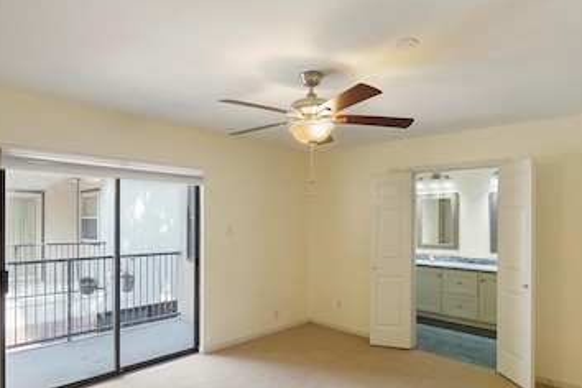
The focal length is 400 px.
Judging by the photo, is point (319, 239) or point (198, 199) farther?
point (319, 239)

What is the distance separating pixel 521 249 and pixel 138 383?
3.71 meters

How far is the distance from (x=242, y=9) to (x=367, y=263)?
3.90 metres

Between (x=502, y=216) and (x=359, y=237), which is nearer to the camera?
(x=502, y=216)

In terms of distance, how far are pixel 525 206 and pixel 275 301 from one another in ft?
9.97

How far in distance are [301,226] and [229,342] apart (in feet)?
6.16

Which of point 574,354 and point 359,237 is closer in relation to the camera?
point 574,354

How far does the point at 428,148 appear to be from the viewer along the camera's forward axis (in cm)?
467

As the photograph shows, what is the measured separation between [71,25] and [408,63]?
6.13 feet

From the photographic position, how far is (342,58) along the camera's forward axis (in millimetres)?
2381

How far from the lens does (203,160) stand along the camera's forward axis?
14.3 ft

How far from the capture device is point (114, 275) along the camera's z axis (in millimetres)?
3783

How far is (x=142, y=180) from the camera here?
389 centimetres

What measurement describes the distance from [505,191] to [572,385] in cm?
183

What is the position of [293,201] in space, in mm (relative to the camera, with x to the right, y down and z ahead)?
(21, 123, 5475)

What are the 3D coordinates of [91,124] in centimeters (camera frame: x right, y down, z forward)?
(-176, -60, 346)

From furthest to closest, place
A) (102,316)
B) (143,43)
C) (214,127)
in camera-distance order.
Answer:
(102,316) > (214,127) > (143,43)

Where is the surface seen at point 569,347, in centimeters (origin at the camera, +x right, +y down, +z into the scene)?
(251, 140, 361)

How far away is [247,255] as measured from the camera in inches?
189

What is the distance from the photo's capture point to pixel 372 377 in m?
3.74

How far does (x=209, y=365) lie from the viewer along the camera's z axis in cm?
395

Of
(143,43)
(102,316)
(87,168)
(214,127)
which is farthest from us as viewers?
(102,316)

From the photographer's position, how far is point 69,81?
9.21 feet
